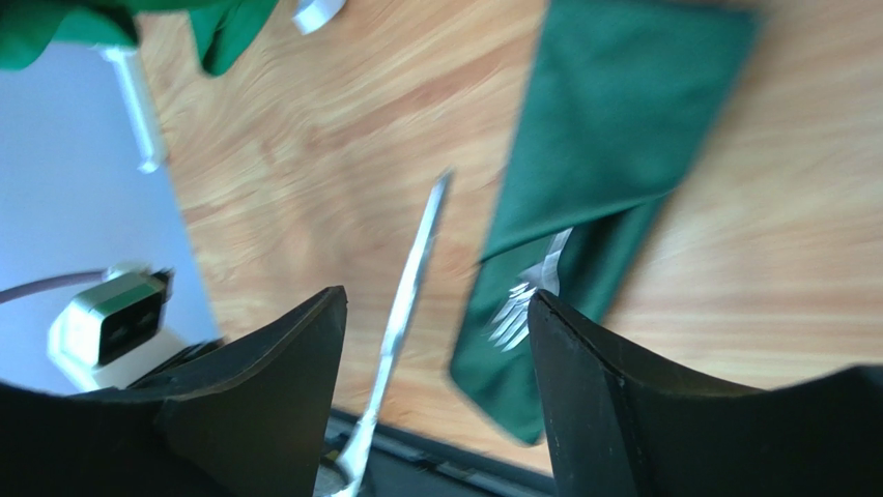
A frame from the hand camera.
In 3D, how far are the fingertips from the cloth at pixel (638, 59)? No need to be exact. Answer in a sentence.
I estimate 125 millimetres.

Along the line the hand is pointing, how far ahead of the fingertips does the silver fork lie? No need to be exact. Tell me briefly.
Approximately 66 millimetres.

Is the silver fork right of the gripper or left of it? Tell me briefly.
Right, as far as I can tell.

